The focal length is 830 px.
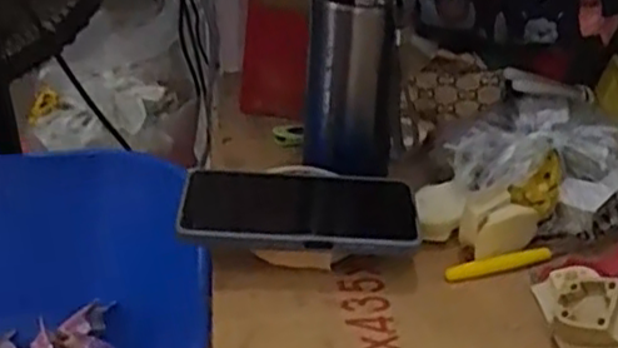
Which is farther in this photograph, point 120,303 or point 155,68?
point 155,68

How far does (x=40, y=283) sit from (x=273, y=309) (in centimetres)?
41.9

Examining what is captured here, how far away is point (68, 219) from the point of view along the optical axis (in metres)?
0.823

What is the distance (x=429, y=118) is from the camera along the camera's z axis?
2.319ft

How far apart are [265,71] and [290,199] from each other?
0.597 ft

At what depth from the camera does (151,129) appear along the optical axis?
4.433 feet

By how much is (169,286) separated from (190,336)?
7.0 centimetres

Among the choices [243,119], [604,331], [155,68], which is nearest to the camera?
[604,331]

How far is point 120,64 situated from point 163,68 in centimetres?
8.4

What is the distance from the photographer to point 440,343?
1.688 ft

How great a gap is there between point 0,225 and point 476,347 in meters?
0.532

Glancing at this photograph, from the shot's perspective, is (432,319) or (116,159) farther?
(116,159)

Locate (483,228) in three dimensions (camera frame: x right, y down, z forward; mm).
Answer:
(120, 38, 566)

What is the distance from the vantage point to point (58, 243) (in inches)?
33.03

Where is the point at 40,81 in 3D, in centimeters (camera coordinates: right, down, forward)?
(-43.0, -14.7, 133.9)

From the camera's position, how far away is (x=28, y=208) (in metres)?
0.823

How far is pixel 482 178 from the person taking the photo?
600 mm

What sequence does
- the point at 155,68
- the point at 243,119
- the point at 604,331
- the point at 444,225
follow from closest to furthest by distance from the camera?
the point at 604,331 < the point at 444,225 < the point at 243,119 < the point at 155,68

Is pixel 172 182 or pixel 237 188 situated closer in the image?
pixel 237 188

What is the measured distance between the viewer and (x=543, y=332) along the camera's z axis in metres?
0.523

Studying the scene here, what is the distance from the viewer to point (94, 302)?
0.807 meters

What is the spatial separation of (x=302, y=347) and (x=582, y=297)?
17.5cm

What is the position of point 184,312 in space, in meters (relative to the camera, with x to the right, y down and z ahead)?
(-0.118, 0.132, 0.792)
